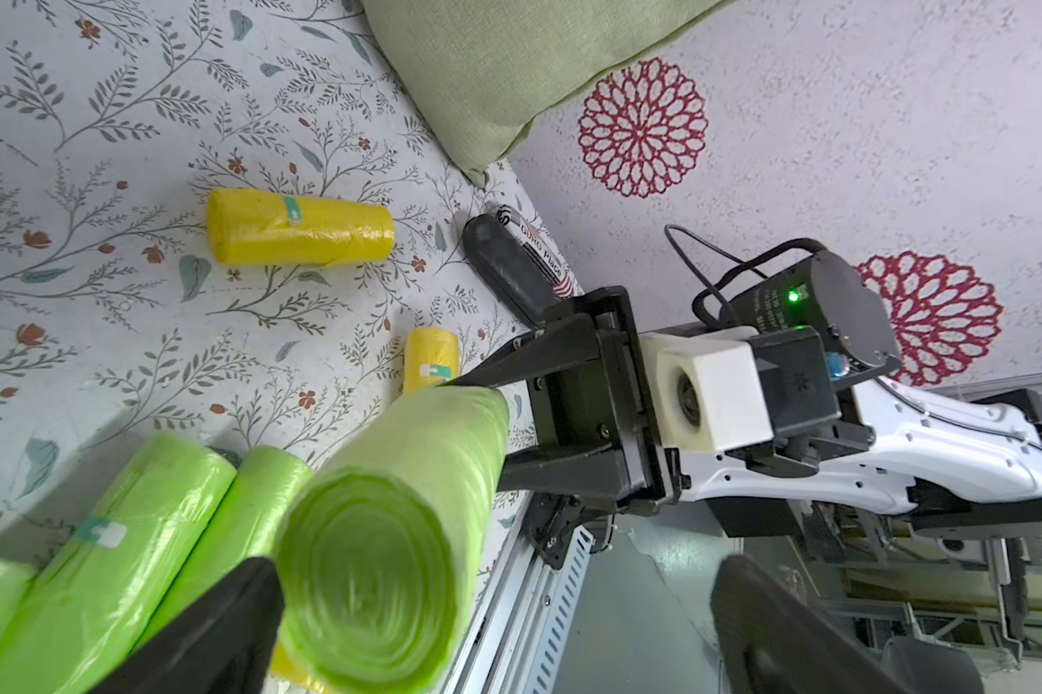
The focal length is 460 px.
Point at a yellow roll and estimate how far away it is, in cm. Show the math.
Location: (267, 229)
Endpoints: (207, 226), (393, 228)
Apparent size = √((393 − 207)² + (228 − 226)²) = 186 px
True size ≈ 13.6 cm
Distance from the camera = focal length × true size ÷ apparent size = 460 × 13.6 ÷ 186 = 33.6 cm
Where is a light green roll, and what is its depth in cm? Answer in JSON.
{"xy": [240, 536], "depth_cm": 25.8}
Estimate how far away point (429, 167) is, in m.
0.516
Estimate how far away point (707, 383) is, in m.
0.148
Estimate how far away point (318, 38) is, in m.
0.446
